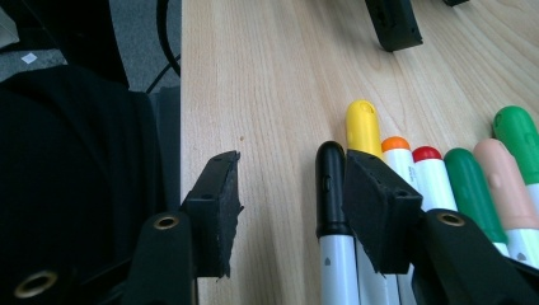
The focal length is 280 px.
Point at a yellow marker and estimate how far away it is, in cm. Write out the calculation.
Position in the image: (362, 125)
Endpoints: (346, 132), (379, 128)
Apparent size = sqrt((379 - 346)**2 + (132 - 128)**2) = 33 px
Actual size ~ 1.7 cm
Distance from the camera = focal length * actual size / apparent size = 280 * 1.7 / 33 = 14.4 cm
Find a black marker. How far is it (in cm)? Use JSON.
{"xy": [331, 184], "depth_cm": 12.5}
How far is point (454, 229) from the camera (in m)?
0.060
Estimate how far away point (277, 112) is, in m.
0.161
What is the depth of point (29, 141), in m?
0.158
